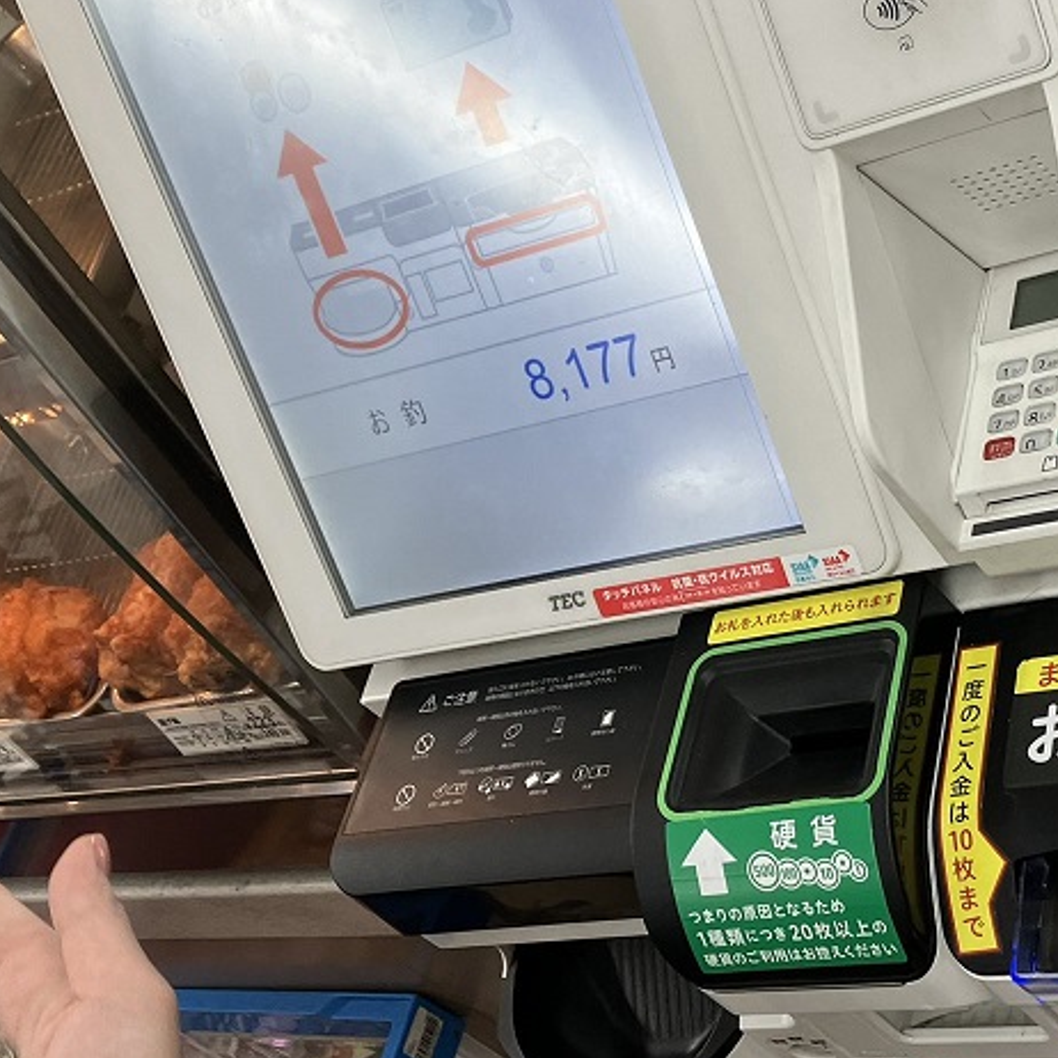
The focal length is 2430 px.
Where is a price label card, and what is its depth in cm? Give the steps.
Pixel: (227, 727)
Endpoints: (154, 727), (298, 727)
Apparent size = 298 - 154 = 144 px
Physical size ≈ 6.2 cm
Depth = focal length · physical size / apparent size = 2430 · 6.2 / 144 = 104.6 cm
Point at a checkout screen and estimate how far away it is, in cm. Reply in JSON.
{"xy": [422, 168], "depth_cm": 83.2}
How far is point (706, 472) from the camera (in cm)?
84.7
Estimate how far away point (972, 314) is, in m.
0.84
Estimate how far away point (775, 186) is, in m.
0.79
